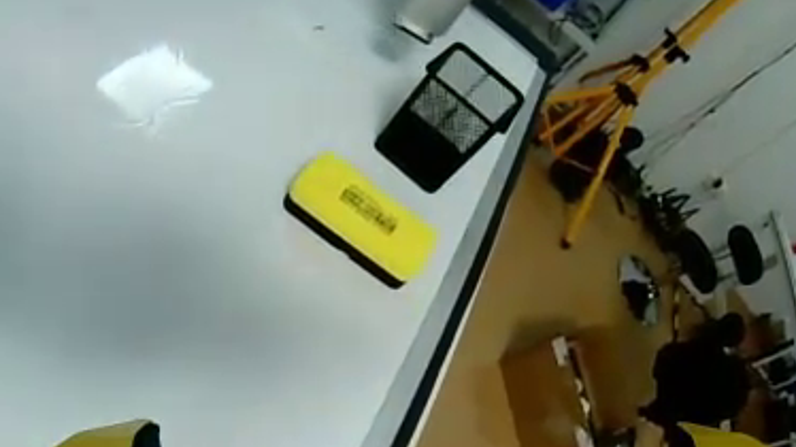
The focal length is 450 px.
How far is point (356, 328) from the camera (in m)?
0.300
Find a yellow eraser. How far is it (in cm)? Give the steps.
Location: (333, 196)
Opposite edges: (301, 174), (423, 267)
Size in the image = sqrt((423 - 301)^2 + (267 - 174)^2) = 153 px
Physical size ≈ 10.9 cm
Depth = focal length * physical size / size in the image = 450 * 10.9 / 153 = 32.1 cm
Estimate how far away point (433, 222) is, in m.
0.384
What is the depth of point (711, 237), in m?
2.616
